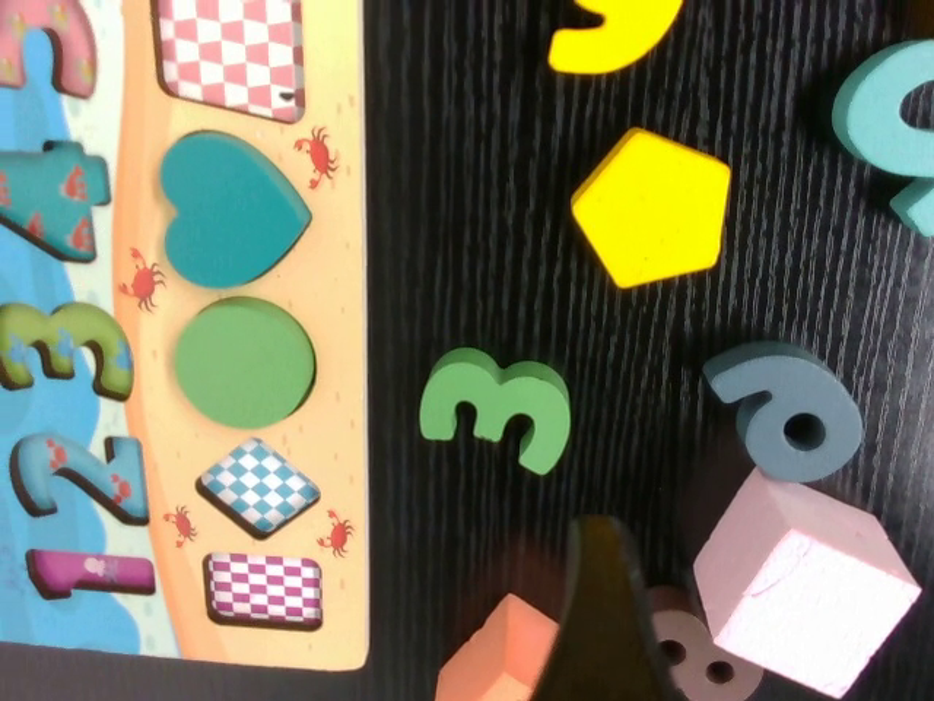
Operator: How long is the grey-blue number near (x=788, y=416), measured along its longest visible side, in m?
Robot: I'd put the grey-blue number near (x=788, y=416) at 0.036 m.
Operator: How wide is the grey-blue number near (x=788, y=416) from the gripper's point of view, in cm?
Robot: The grey-blue number near (x=788, y=416): about 2.6 cm.
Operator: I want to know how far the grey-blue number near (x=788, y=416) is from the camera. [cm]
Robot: Somewhere near 21.1 cm.
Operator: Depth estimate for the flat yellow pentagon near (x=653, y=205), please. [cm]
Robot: I'd estimate 19.8 cm.
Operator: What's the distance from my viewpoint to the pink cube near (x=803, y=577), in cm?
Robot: 20.1 cm, roughly.
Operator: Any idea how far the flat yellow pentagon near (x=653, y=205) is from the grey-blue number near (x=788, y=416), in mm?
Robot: Somewhere around 61 mm.
